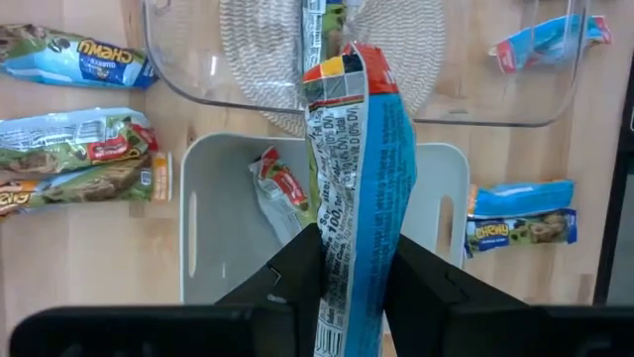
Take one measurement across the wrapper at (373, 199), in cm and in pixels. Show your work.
Real size ~ 2.2 cm
Edge pixels: (320, 202), (408, 198)
Apparent size = sqrt((408 - 320)**2 + (202 - 198)**2) = 88 px
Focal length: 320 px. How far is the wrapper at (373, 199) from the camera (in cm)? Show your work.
Distance from the camera = focal length * real size / apparent size = 320 * 2.2 / 88 = 8.0 cm
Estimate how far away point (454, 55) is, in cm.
30.0
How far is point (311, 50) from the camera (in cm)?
24.3
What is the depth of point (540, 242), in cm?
31.4
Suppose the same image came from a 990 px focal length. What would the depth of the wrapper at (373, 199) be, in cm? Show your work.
Distance from the camera = focal length * real size / apparent size = 990 * 2.2 / 88 = 24.8 cm
